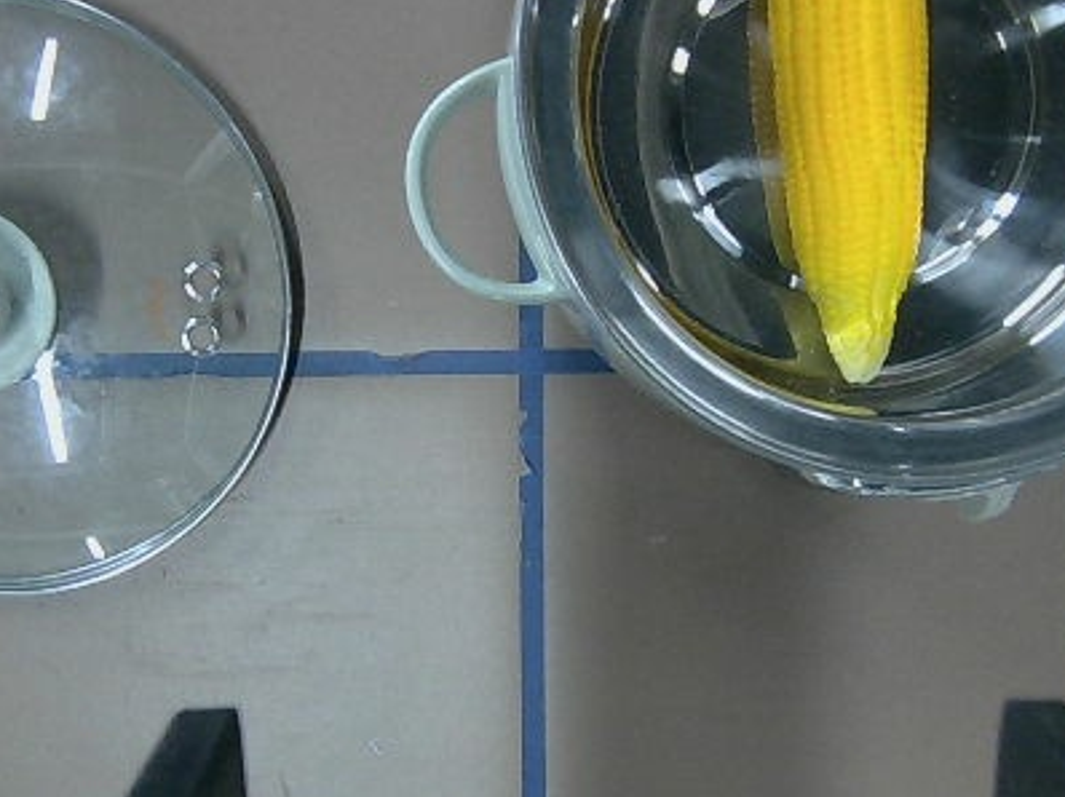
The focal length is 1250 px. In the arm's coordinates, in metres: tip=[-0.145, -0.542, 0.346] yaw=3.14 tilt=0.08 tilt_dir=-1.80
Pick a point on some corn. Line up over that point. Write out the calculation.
Corn: pixel (846, 65)
Going straight down, the gripper lands at: (561, 423)
Gap right in the image ~ 0.091 m
Gap up in the image ~ 0.123 m
Image right, in the arm's axes = (cos(yaw), sin(yaw)) = (cos(3.14), sin(3.14)) = (-1.000, 0.002)
Image up, in the arm's axes = (-sin(yaw), cos(yaw)) = (-0.002, -1.000)
Move = gap right * image right + gap up * image up = 0.091 * (-1.000, 0.002) + 0.123 * (-0.002, -1.000) = (-0.091, -0.123) m
Goal = tip + move = (-0.145, -0.542) + (-0.091, -0.123) = (-0.236, -0.665) m
Distance to move = sqrt((-0.091)**2 + (-0.123)**2) = 0.153 m
Lined up already (within 0.02 m)? 0.153 >= 0.02, so no
